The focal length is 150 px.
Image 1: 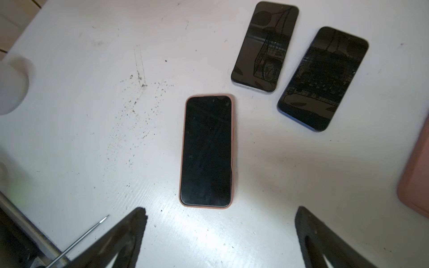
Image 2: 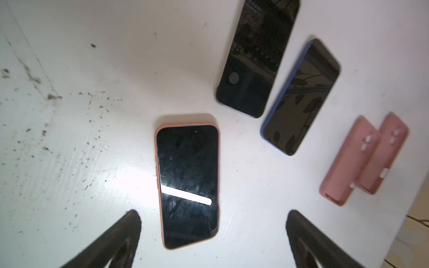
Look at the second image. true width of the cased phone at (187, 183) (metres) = 0.074
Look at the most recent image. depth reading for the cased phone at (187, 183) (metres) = 0.180
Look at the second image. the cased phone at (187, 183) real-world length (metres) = 0.148
